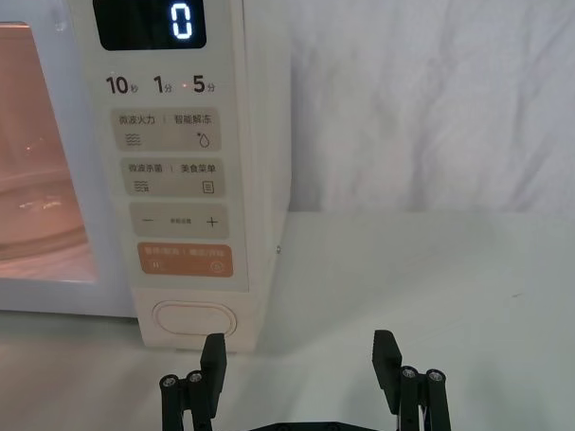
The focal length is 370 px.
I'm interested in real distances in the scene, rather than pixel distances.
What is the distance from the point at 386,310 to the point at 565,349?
12.9 centimetres

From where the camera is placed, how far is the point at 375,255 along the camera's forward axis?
397 mm

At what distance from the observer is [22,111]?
490 millimetres

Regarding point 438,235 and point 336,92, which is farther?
point 336,92

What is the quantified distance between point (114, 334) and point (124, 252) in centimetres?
9.9

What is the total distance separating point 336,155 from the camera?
545 mm

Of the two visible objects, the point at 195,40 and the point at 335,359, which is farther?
the point at 335,359

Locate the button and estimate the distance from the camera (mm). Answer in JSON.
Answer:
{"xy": [194, 319], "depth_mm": 243}

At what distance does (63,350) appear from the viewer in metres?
0.272

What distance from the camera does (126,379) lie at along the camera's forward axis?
24.9 centimetres

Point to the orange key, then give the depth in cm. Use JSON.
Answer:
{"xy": [185, 260], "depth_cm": 22.4}

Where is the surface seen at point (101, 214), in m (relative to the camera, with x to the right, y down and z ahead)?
(-0.117, -0.001, 0.232)

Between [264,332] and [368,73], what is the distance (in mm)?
370

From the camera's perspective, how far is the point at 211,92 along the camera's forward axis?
182 mm

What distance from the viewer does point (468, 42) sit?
1.560ft

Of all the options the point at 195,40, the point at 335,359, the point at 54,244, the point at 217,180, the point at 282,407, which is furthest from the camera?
the point at 54,244

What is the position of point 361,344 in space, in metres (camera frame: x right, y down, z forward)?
(0.056, 0.097, 0.281)

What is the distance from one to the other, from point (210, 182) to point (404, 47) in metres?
0.396

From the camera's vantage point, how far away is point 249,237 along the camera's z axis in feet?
0.712
